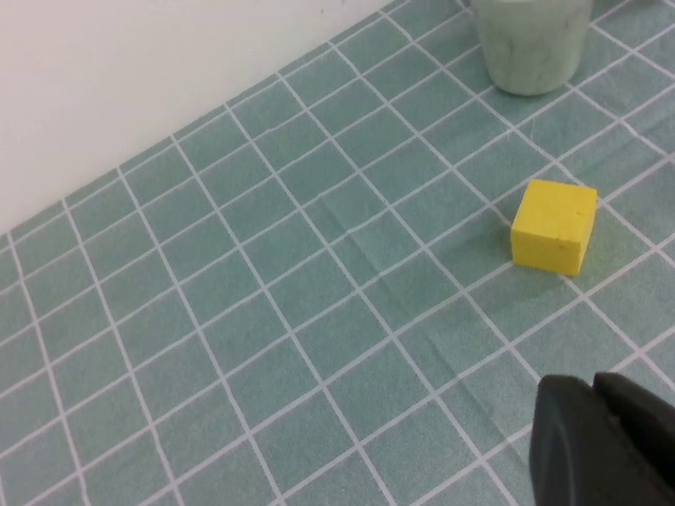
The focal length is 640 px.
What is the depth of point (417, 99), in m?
0.48
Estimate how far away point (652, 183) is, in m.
0.38
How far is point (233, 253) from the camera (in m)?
0.44
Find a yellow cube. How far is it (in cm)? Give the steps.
Position in the image: (556, 224)
Opposite edges: (543, 269), (561, 183)
Apparent size = √((561 − 543)² + (269 − 183)²) = 88 px
Physical size ≈ 5.0 cm
Distance from the camera = focal length × physical size / apparent size = 640 × 5.0 / 88 = 36.4 cm
